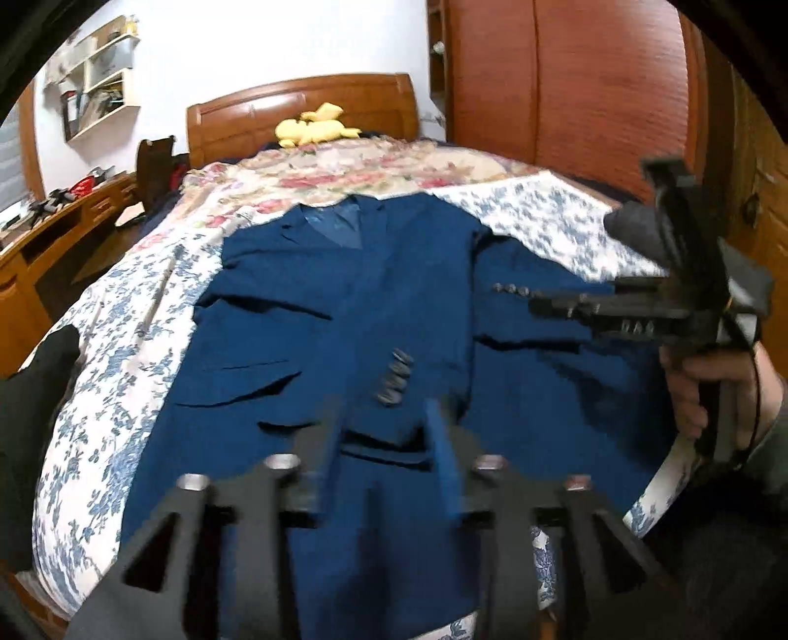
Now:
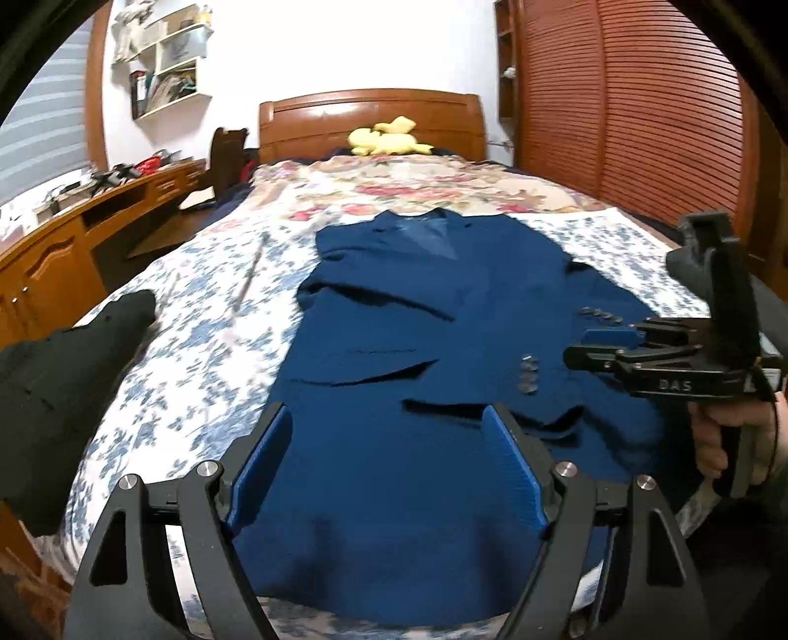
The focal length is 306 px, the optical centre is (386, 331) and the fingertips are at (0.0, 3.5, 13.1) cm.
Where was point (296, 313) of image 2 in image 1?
[193, 330]
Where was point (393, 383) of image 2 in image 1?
[259, 401]
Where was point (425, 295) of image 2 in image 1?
[310, 295]
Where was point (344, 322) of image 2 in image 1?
[228, 336]
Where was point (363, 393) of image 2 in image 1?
[231, 413]
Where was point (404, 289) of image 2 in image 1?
[290, 292]
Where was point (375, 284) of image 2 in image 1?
[262, 290]
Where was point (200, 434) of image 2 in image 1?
[108, 465]
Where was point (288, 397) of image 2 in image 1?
[171, 423]
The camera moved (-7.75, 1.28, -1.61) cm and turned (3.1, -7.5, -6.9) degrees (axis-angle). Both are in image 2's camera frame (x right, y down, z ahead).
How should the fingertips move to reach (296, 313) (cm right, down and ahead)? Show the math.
In image 1: (193, 330)
Lens distortion: too large to triangulate
Estimated depth: about 35.0 cm
Right of the camera: about -10.6 cm
Down from the camera: about -2.1 cm
From the fingertips = (right, down, depth) - fingertips = (-10.6, -2.1, 35.0) - (0.0, 3.5, 13.1) = (-10.6, -5.6, 21.9) cm
If I closed now, would that point be between the fingertips? no
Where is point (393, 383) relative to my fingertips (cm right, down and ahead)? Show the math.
In image 1: (259, 401)
Lens distortion: too large to triangulate
Estimated depth: about 23.6 cm
Right of the camera = (x - centre x) * depth / focal length = (393 - 386) * 23.6 / 306 = 0.5 cm
Down from the camera = (y - centre y) * depth / focal length = (383 - 331) * 23.6 / 306 = 4.0 cm
From the fingertips = (right, down, depth) - fingertips = (0.5, 4.0, 23.6) - (0.0, 3.5, 13.1) = (0.5, 0.5, 10.5) cm
If I closed now, would that point be between the fingertips? no
